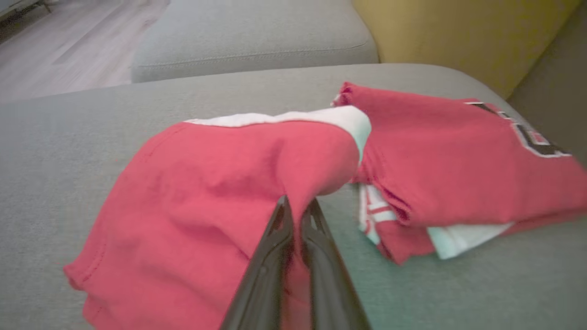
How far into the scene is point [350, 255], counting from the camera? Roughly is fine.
17 centimeters
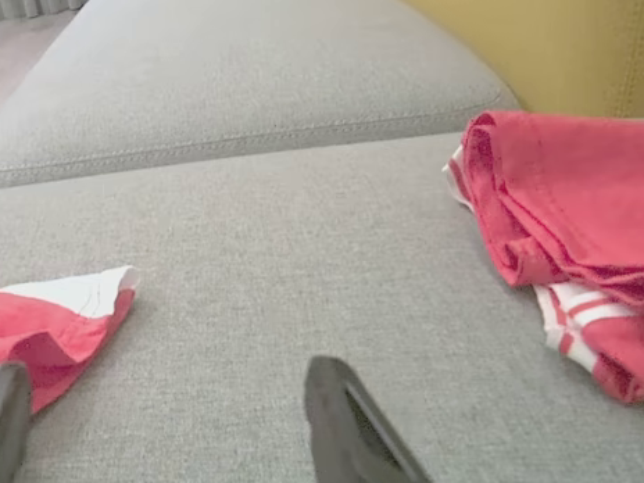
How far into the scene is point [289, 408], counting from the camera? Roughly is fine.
24 centimeters
